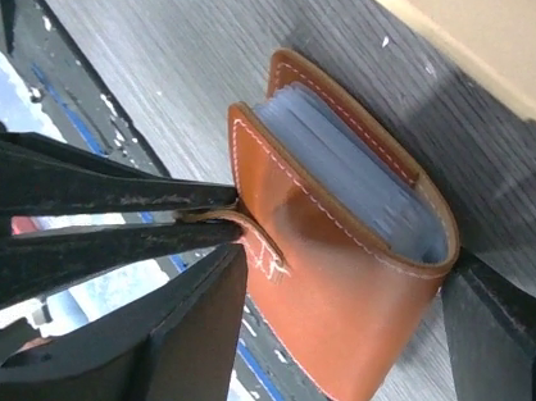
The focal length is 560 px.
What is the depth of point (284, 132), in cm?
14.1
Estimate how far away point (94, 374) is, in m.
0.064
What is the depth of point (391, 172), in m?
0.141
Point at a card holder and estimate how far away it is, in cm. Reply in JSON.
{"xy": [351, 254], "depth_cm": 13.2}
